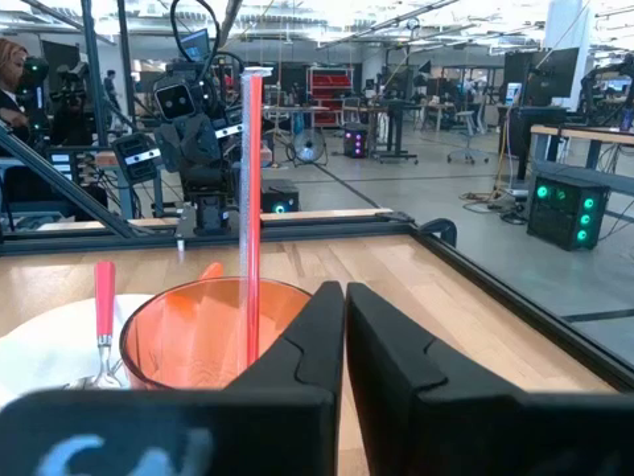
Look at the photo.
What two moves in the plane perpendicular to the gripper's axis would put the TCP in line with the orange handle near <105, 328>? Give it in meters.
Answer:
0.211 meters left / 0.183 meters down
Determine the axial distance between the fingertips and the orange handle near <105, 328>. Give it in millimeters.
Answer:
Roughly 276 millimeters
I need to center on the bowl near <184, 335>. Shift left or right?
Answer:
Left
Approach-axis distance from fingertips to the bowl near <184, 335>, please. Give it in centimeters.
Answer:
Roughly 8.5 centimeters
